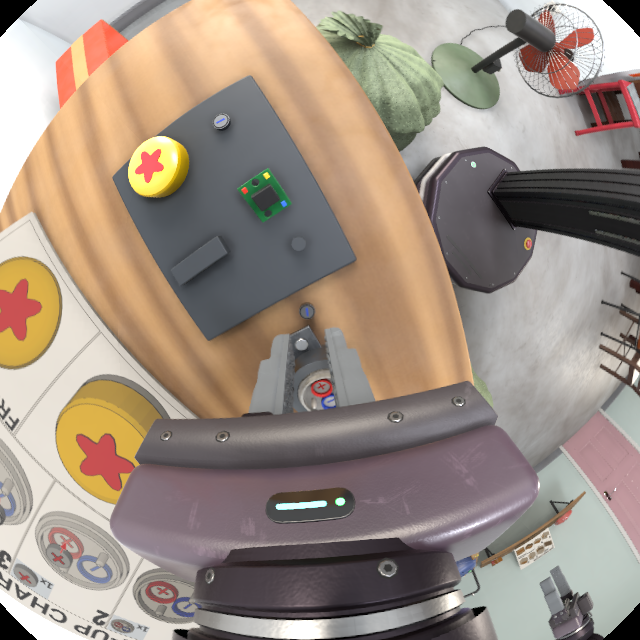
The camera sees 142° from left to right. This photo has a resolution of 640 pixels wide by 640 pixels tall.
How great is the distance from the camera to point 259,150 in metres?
0.14

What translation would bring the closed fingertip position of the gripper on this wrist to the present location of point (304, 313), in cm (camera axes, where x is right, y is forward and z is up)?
(-0.4, 2.2, 2.0)

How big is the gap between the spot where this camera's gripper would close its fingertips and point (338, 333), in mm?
24

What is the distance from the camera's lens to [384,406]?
7.2cm

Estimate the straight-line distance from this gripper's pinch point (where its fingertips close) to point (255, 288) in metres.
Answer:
0.06

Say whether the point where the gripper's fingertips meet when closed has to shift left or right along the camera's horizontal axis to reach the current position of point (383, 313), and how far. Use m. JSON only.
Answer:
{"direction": "right", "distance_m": 0.056}

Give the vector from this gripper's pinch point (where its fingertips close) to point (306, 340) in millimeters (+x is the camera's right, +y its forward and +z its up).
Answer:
(-3, 30, 0)

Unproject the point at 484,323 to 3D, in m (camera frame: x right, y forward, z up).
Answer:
(0.837, 1.126, -0.018)

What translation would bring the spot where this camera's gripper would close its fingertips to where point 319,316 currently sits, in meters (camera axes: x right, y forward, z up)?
(0.007, 0.029, 0.018)

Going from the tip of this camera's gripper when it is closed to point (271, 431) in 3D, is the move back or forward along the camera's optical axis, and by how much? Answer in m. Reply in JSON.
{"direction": "back", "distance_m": 0.095}

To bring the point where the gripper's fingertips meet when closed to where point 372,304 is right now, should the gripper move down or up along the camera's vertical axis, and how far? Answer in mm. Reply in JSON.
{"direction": "up", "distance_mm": 28}

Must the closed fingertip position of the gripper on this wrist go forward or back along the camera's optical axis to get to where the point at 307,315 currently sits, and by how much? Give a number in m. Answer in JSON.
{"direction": "forward", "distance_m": 0.023}

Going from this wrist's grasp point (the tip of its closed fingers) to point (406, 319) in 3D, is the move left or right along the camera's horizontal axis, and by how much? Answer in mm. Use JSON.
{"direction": "right", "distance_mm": 76}

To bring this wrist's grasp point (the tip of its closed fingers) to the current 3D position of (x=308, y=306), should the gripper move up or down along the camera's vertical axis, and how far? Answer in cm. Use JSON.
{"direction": "up", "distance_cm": 2.5}

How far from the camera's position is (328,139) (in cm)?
14.4

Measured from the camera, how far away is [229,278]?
0.17 metres

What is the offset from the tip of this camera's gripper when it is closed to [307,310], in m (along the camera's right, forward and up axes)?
(-0.002, 0.021, 0.023)

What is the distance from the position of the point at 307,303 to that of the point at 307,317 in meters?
0.01
